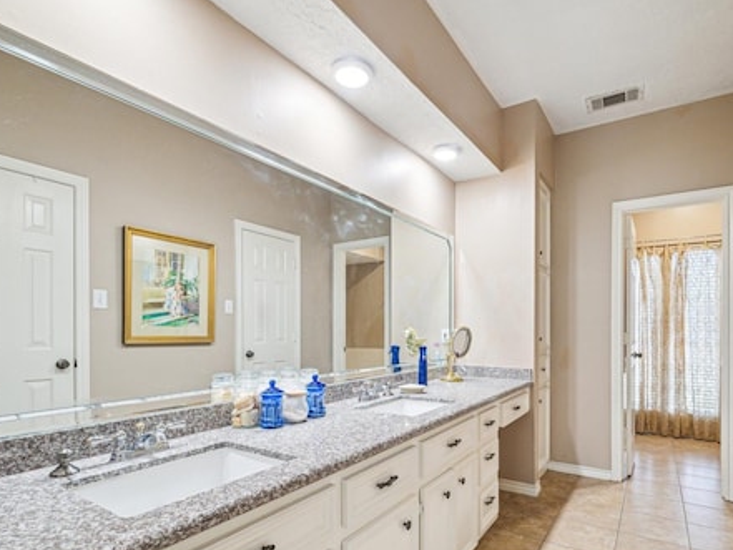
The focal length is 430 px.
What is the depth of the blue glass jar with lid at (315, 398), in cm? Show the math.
Endpoints: (315, 373), (315, 418)
Real span: about 18.0 cm
Apparent span = 418 - 373 = 45 px
Depth = focal length * real span / apparent span = 430 * 18.0 / 45 = 172.0 cm
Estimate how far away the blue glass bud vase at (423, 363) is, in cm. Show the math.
Endpoints: (423, 344), (423, 386)
Real span: about 25.4 cm
Apparent span = 386 - 344 = 42 px
Depth = focal length * real span / apparent span = 430 * 25.4 / 42 = 260.0 cm
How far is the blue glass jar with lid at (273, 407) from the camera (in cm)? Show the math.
Endpoints: (270, 379), (271, 428)
Real span: about 16.9 cm
Apparent span = sqrt((271 - 270)^2 + (428 - 379)^2) = 49 px
Depth = focal length * real span / apparent span = 430 * 16.9 / 49 = 148.3 cm
